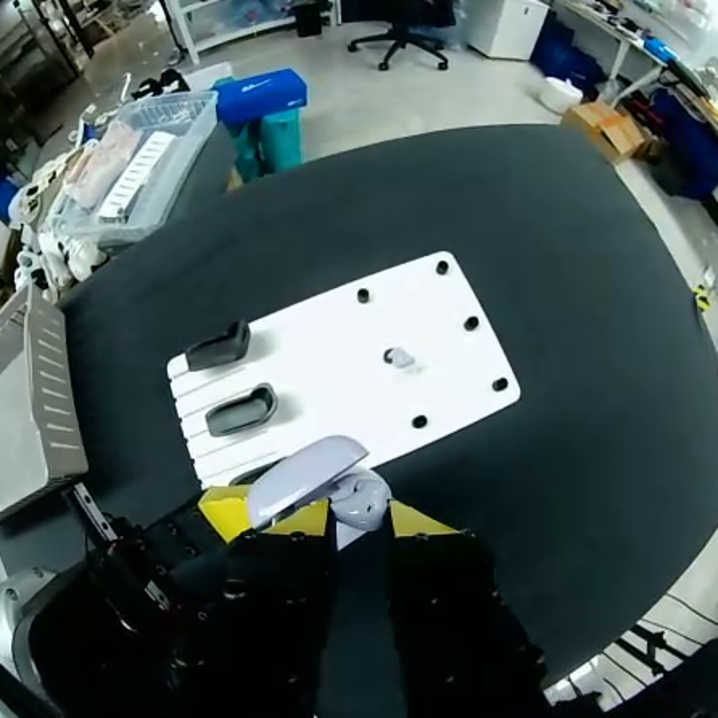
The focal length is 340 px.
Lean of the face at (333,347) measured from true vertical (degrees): 90
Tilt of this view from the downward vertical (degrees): 14
